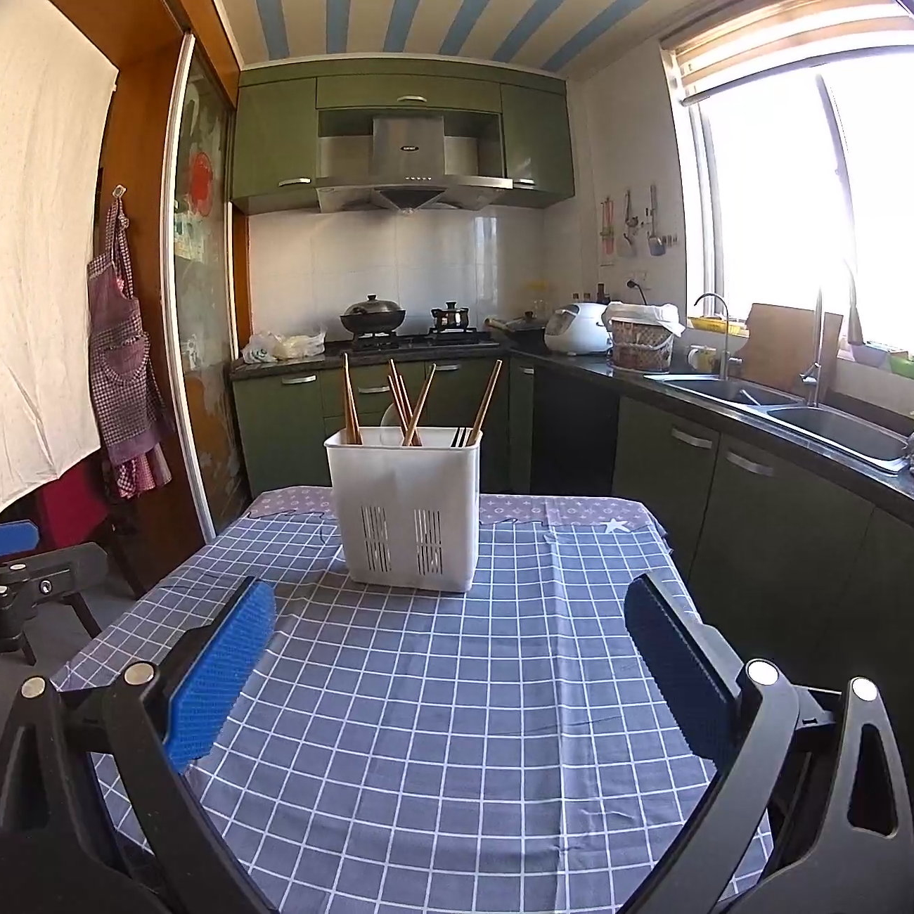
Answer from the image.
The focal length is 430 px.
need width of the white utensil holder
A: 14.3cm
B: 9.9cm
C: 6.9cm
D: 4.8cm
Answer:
A
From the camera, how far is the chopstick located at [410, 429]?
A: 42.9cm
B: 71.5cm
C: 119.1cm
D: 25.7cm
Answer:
A
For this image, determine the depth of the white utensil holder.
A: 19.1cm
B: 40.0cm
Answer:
B
